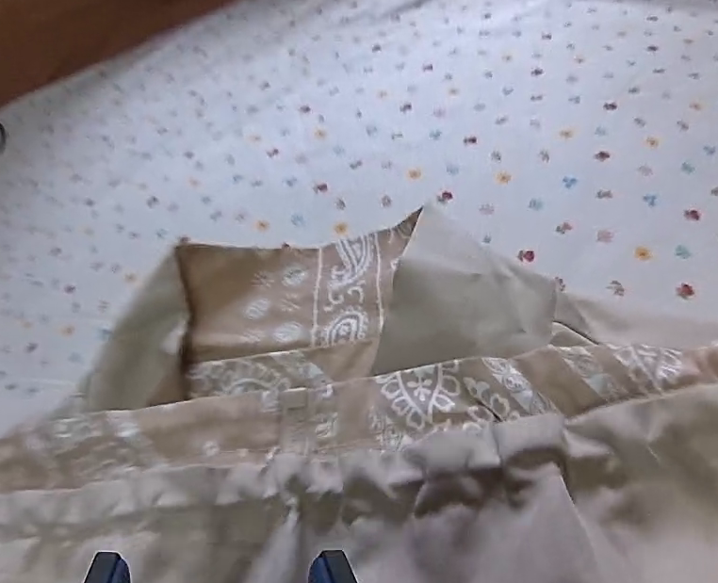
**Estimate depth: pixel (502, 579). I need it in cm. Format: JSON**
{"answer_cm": 15.8}

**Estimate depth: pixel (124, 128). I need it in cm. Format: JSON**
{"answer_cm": 43.9}

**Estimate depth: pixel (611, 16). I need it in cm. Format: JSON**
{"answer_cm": 33.8}

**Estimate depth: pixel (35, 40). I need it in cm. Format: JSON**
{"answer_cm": 54.7}

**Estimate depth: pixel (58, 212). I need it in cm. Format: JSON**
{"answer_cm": 40.1}

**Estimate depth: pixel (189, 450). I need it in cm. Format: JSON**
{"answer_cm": 20.1}

